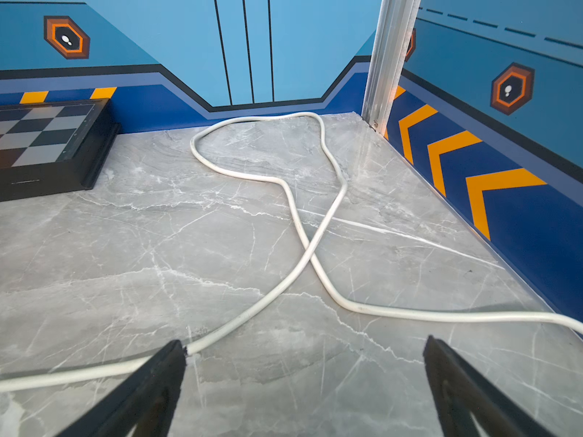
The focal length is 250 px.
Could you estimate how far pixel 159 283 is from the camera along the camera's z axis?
0.697ft

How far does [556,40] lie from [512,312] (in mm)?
229

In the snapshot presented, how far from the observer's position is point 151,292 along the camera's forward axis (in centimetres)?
20.7

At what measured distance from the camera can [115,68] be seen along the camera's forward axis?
1.158ft

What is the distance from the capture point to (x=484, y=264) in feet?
0.733

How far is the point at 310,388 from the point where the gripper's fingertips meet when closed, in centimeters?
8.5

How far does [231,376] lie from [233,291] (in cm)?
5.8

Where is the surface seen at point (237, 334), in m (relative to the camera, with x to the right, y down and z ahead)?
(-0.039, 0.079, 0.185)

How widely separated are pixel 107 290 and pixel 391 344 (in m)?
0.226

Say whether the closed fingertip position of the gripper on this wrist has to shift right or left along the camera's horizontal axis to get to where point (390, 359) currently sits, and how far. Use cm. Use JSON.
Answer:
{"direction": "right", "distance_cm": 6.4}

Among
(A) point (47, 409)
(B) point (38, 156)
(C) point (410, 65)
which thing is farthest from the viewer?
(C) point (410, 65)

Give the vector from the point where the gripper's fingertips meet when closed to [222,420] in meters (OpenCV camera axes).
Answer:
(-0.047, 0.064, 0.055)

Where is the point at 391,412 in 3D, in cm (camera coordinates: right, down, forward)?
(6.3, 11.3, 15.2)

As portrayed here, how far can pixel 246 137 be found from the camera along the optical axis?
0.377 metres

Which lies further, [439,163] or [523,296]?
[439,163]

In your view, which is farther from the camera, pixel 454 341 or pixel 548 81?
pixel 548 81

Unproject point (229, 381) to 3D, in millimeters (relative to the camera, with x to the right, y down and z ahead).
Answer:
(-40, 99, 165)

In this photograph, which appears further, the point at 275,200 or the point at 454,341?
the point at 275,200

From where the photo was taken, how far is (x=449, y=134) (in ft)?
1.080

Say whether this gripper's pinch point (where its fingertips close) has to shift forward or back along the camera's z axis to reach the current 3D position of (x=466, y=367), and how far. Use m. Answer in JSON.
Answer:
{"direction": "back", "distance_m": 0.022}

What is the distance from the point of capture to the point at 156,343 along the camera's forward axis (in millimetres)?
181

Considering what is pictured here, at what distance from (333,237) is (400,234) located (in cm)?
7.1

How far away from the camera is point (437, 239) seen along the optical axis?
0.797 ft

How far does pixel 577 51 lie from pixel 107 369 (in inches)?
16.84

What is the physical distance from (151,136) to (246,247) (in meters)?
0.254

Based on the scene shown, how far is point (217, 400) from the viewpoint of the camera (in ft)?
0.520

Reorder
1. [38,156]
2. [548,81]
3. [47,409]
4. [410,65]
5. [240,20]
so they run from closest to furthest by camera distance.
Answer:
[47,409] < [548,81] < [38,156] < [240,20] < [410,65]
